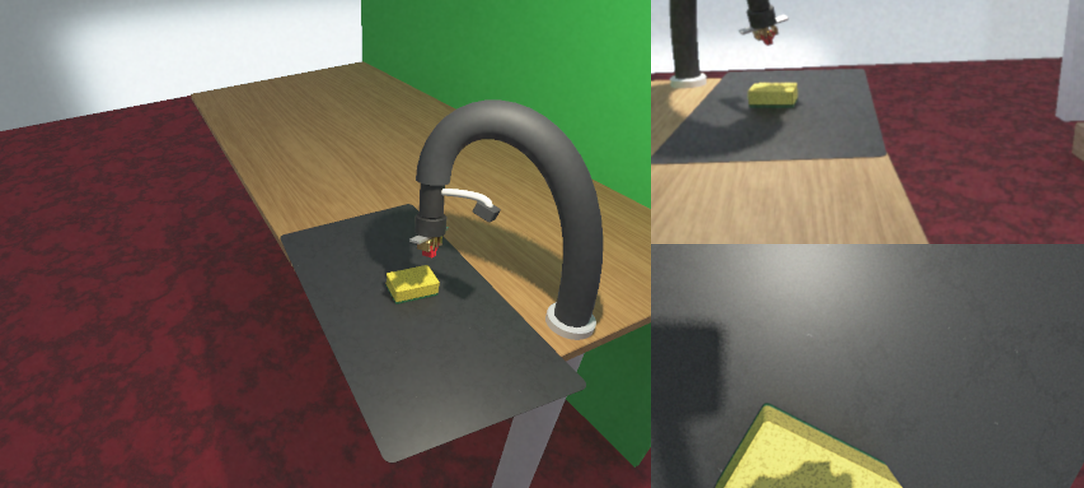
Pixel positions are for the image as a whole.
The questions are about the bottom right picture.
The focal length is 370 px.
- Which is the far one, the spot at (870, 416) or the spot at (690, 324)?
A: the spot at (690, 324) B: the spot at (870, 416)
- B
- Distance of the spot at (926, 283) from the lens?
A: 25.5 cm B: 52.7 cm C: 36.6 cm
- A
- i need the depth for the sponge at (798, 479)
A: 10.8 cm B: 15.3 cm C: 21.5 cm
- C
